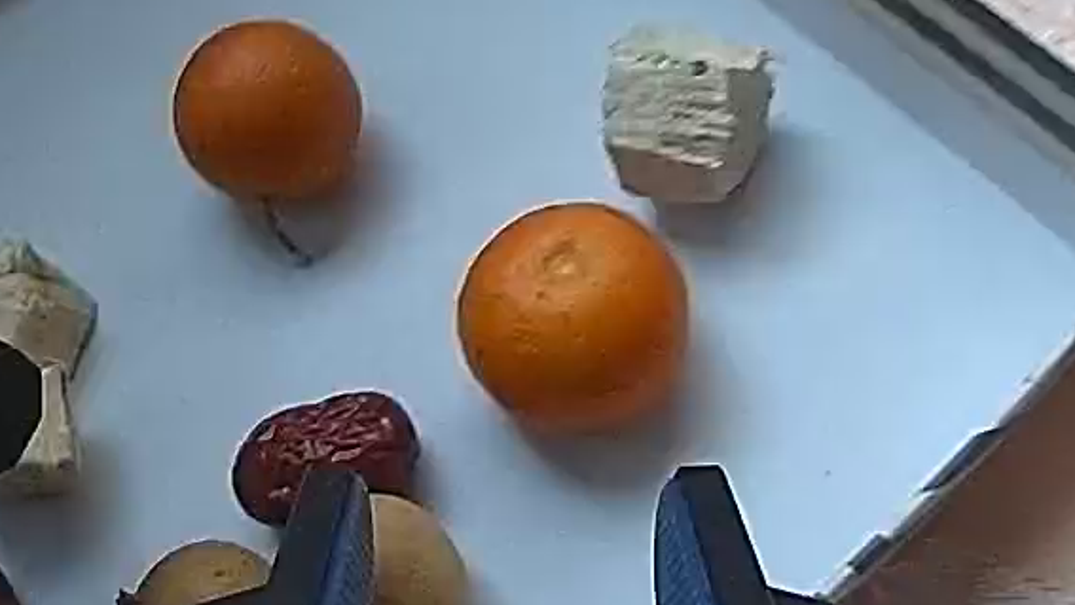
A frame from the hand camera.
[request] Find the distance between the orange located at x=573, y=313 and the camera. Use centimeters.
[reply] 16.1 centimeters.
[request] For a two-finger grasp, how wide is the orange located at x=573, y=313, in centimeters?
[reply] 3.3 centimeters.
